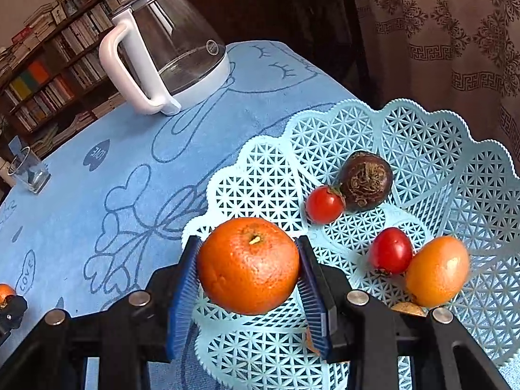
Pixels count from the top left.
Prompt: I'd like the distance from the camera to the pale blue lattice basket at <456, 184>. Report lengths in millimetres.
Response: 162 millimetres

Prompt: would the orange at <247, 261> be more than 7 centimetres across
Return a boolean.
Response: false

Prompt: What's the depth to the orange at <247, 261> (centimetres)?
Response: 9.4 centimetres

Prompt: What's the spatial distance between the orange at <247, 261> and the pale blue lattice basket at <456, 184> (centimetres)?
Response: 16.2 centimetres

